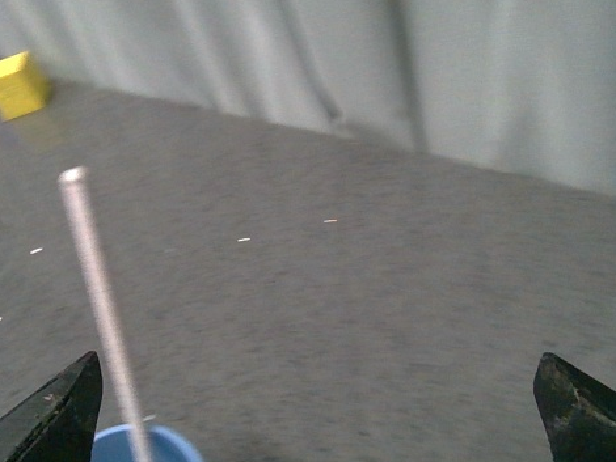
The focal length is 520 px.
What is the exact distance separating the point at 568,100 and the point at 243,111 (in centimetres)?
33.0

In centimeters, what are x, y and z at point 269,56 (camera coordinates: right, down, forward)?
(-3.7, -16.5, 49.7)

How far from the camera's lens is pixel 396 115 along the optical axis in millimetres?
459

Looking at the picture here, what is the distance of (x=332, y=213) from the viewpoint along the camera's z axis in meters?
0.435

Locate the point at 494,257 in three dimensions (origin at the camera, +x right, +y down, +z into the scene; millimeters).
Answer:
(127, 18, 367)

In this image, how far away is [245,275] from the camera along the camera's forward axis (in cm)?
40.6

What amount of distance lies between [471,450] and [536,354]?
7.2cm

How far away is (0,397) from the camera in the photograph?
0.372 m

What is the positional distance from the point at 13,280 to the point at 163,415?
0.792 ft

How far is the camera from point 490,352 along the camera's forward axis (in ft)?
1.037

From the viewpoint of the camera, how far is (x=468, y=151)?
45.1cm

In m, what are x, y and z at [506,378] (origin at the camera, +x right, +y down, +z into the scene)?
(0.112, 0.084, 0.302)

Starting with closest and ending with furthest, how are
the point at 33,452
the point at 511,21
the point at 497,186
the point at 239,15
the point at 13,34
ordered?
1. the point at 33,452
2. the point at 511,21
3. the point at 497,186
4. the point at 239,15
5. the point at 13,34

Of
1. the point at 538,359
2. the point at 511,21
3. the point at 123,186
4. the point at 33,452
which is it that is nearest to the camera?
the point at 33,452

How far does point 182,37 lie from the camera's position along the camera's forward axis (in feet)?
1.806

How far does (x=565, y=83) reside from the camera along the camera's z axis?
1.154ft

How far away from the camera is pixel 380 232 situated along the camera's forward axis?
0.408m

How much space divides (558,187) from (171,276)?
0.306 meters

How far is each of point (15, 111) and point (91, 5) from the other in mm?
223

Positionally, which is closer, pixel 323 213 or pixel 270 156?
pixel 323 213

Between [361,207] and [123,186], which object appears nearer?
[361,207]

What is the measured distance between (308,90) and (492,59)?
17.1 cm

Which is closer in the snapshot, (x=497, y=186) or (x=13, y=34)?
(x=497, y=186)
